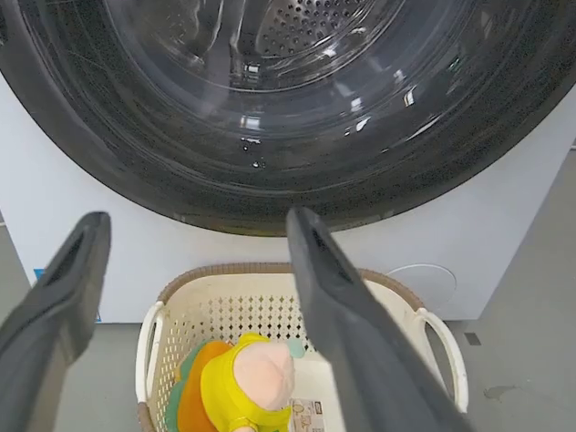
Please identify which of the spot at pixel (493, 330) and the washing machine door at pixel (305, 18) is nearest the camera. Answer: washing machine door at pixel (305, 18)
